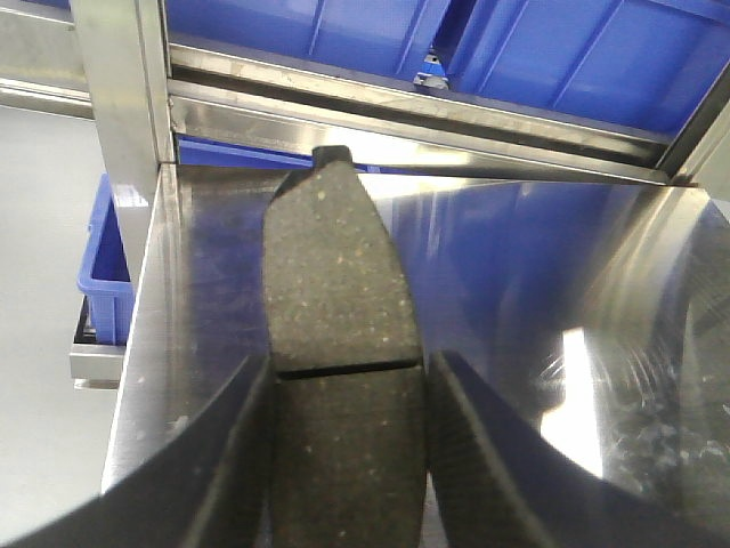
<question>Give me the depth of the spot at (460, 148). Report lengths in cm. Leave out the unit.</question>
<answer>60.2</answer>
<question>Next: the spot at (454, 24) or the spot at (37, 393), which is closer to the camera?</question>
<answer>spot at (454, 24)</answer>
<question>The spot at (382, 412) is less than 20 cm from camera, true? True or false?</question>
<answer>true</answer>
<question>Looking at this photo, is the spot at (92, 260) or the spot at (196, 338) farther from where the picture was taken?</question>
<answer>spot at (92, 260)</answer>
<question>What's the camera's distance to the spot at (325, 196), in cm? Leave out the unit.</question>
<answer>12.1</answer>
<question>Could you work out the distance between the spot at (460, 148) and the spot at (92, 260), in cm? Leave out the unit.</question>
<answer>54.4</answer>
